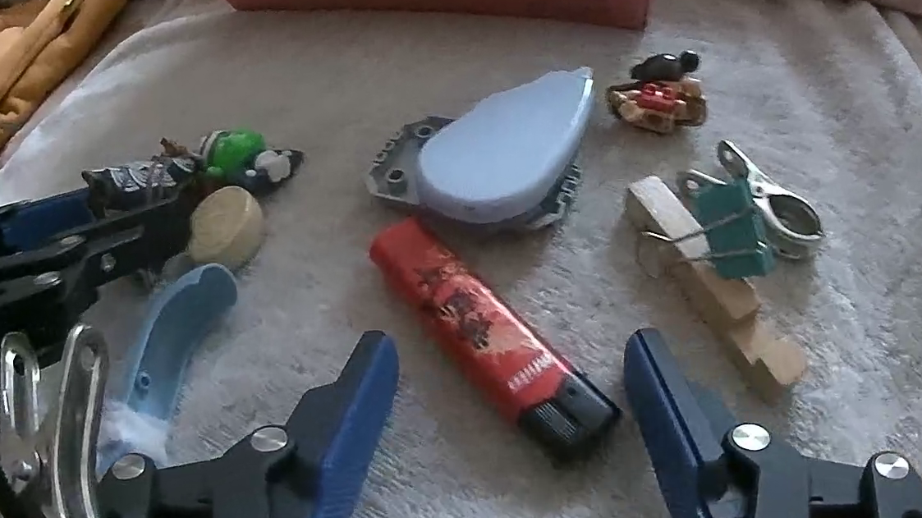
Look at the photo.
Someone sees this photo reflected in a mirror. Which half, left or right, should they look at to find the metal clip at [774, 200]?
=> left
Which direction, right or left, would you tug the wooden clothespin at [718, 291] to get it nearer the middle of the image?
=> left
After rotating the image 180 degrees, would the wooden clothespin at [718, 291] be shown lower than the pale blue tape dispenser at [497, 160]?
=> no
Turn this photo 90° to the right: does the red lighter at [488, 325] end up below or above the wooden clothespin at [718, 291]?
=> above
Which has less clearance from the photo's bottom edge, the toy car at [661, 93] or the wooden clothespin at [718, 291]?
=> the wooden clothespin
Which side of the image, right or left, is farther from the green binder clip at [730, 225]?
=> left
